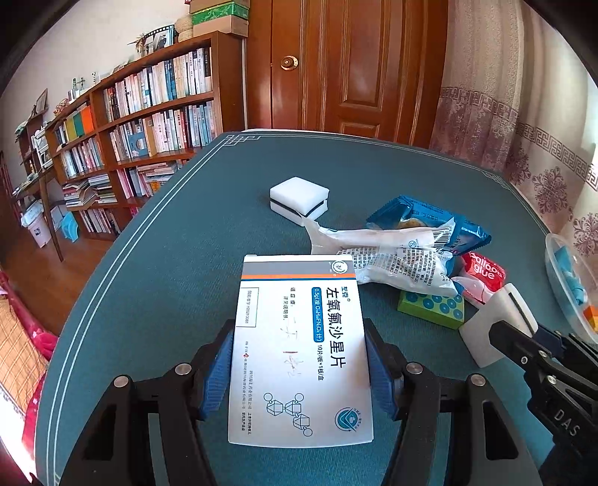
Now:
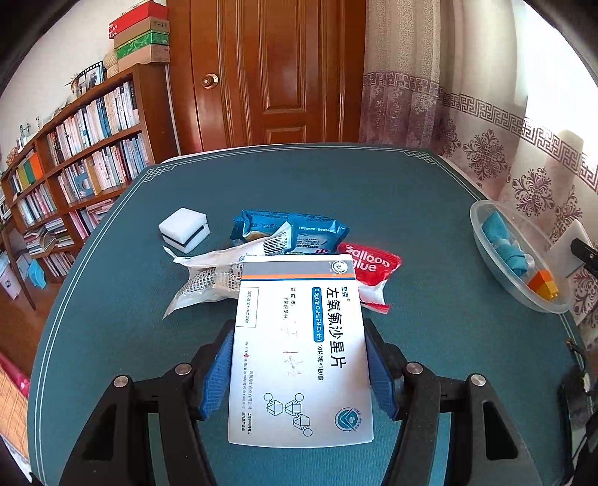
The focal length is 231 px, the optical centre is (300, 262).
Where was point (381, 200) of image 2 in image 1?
[476, 215]
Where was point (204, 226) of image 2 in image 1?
[324, 202]
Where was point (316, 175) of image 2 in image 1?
[416, 177]
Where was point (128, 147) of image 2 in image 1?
[194, 113]
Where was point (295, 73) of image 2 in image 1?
[376, 72]
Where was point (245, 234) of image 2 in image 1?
[403, 219]
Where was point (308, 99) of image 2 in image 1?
[386, 99]
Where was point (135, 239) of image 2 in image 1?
[227, 200]
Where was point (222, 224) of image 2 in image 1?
[334, 204]
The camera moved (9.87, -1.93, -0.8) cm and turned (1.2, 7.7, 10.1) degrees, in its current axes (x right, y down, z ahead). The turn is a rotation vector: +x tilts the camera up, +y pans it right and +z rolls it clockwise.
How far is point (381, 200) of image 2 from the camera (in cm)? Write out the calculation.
In image 1: (476, 215)
Lens distortion: too large to triangulate
Depth ≈ 32.5 cm
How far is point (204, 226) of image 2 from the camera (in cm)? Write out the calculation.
In image 1: (324, 202)
Lens distortion: too large to triangulate
Depth ≈ 26.1 cm
